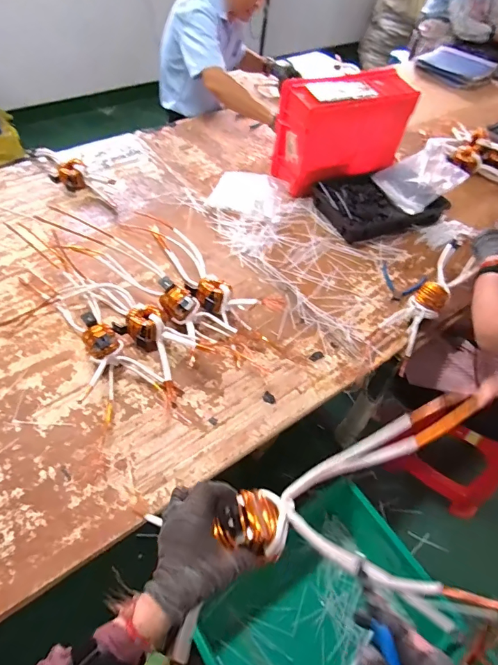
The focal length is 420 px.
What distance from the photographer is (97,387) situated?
2.865 feet

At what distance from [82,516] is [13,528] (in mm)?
114

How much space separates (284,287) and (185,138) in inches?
31.62

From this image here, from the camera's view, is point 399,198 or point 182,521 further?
point 399,198

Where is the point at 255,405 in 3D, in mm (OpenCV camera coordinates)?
(13, 153, 879)

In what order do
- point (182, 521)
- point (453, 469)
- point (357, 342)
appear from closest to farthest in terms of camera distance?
point (182, 521)
point (357, 342)
point (453, 469)

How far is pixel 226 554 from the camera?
42.0 cm

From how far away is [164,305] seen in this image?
960 mm

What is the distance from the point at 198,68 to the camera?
56.48 inches

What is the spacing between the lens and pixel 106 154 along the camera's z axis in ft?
4.583

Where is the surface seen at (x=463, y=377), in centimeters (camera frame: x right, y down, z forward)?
(56.2, 11.9, 109.4)

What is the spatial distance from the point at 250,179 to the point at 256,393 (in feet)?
2.431

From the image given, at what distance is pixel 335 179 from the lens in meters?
1.348

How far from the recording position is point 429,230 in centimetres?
124.7

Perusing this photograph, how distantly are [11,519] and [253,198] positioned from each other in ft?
3.284

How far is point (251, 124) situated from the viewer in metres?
1.601

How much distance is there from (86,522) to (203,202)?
36.50 inches

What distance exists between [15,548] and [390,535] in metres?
0.884

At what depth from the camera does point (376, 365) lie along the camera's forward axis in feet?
3.037

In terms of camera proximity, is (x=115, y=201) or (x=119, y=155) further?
(x=119, y=155)

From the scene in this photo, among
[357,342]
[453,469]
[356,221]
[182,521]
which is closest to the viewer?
[182,521]

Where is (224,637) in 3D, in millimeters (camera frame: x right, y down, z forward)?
(-63, 800, 1095)

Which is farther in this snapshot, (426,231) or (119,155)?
(119,155)
